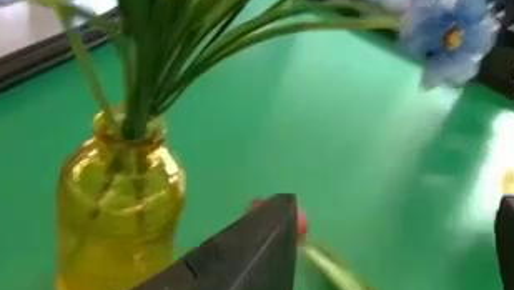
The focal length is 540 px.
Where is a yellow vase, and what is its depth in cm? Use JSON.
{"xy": [120, 197], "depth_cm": 25.8}
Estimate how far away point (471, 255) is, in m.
0.47
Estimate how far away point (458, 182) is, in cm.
54.1
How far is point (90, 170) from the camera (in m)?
0.26
